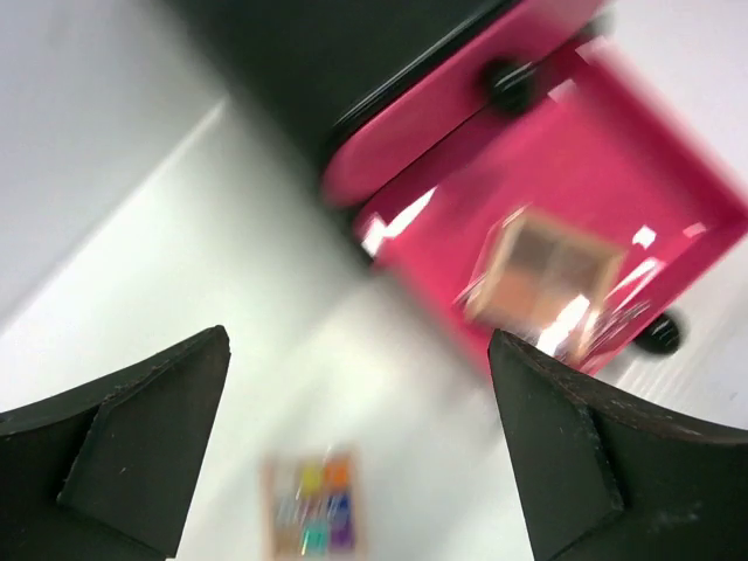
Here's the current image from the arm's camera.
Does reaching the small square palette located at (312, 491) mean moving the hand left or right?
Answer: left
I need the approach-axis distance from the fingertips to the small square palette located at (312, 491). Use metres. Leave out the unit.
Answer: 0.010
